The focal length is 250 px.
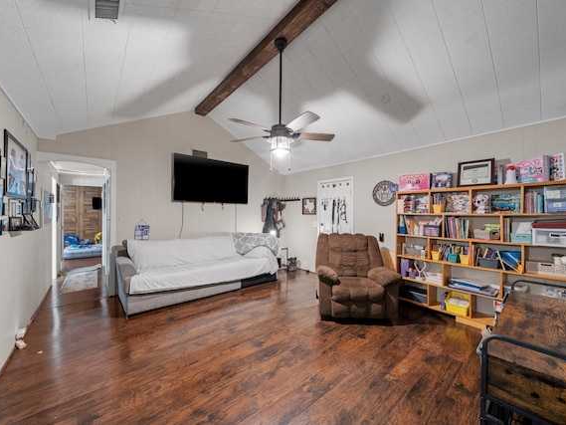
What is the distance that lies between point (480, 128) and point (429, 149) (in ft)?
2.10

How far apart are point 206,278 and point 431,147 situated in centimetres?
375

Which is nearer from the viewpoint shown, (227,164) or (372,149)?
(372,149)

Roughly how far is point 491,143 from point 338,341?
2956 millimetres

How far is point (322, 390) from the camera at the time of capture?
185 cm

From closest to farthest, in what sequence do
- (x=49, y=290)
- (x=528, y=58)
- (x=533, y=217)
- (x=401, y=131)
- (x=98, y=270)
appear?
(x=528, y=58) → (x=533, y=217) → (x=401, y=131) → (x=49, y=290) → (x=98, y=270)

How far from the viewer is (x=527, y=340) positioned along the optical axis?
3.90 feet

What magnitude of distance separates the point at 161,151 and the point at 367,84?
3.48 m

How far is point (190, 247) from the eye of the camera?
4.33m

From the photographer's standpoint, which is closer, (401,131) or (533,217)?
(533,217)

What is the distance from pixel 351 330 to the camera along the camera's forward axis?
9.14 feet

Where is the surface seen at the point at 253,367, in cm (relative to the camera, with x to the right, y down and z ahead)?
(-25, 132, 214)

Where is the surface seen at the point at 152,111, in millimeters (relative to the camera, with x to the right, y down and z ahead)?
(-2052, -1590, 4067)

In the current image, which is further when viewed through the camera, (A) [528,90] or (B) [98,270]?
(B) [98,270]

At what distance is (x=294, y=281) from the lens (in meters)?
4.74

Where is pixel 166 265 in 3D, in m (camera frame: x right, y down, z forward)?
(-1.80, 0.82, 3.98)

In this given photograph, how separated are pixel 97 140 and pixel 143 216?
129 centimetres

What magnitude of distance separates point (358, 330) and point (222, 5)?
3324 millimetres

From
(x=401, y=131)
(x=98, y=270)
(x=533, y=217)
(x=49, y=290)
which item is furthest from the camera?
(x=98, y=270)

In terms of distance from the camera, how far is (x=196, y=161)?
4.70 m

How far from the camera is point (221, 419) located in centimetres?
161

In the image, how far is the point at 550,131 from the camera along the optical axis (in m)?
2.55

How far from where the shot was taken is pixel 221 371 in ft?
6.86
